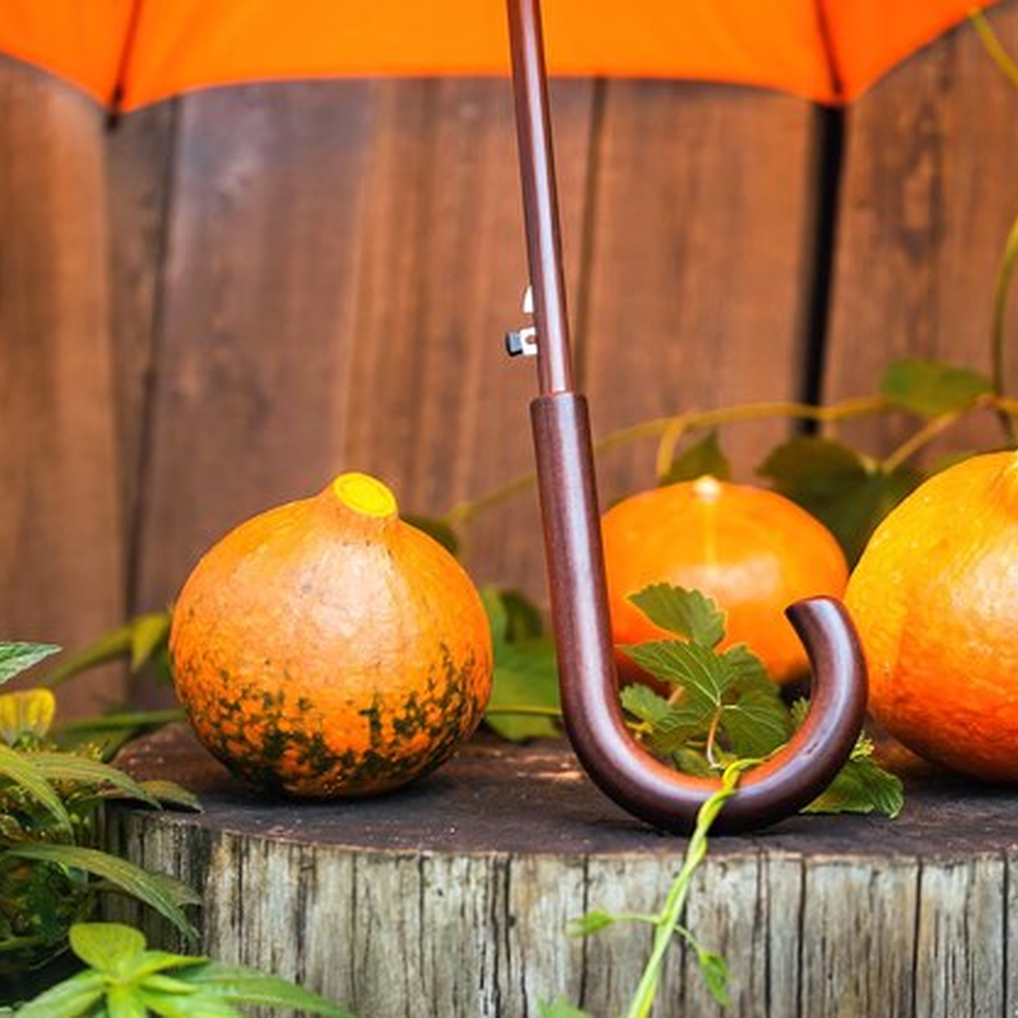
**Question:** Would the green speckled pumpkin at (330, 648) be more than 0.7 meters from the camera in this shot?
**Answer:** Yes

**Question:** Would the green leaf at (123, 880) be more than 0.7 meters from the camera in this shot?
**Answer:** Yes

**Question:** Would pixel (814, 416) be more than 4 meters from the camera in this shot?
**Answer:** No

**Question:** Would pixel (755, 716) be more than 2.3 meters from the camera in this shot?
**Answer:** No

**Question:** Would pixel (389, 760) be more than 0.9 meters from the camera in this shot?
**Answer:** Yes

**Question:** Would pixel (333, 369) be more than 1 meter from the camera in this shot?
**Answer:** Yes

